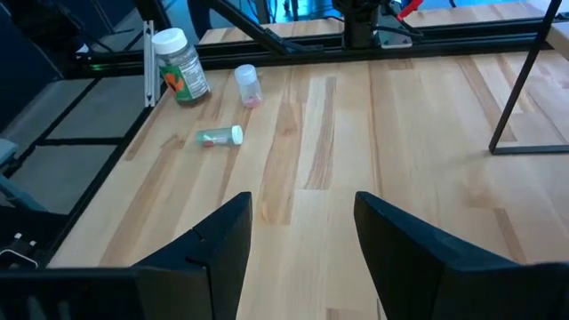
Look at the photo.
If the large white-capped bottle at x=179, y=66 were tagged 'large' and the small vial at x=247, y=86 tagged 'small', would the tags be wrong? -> no
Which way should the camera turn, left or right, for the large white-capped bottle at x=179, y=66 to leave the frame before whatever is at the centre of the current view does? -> right
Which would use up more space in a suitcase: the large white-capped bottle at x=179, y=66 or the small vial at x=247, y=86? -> the large white-capped bottle
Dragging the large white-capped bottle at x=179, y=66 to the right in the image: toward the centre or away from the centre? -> toward the centre
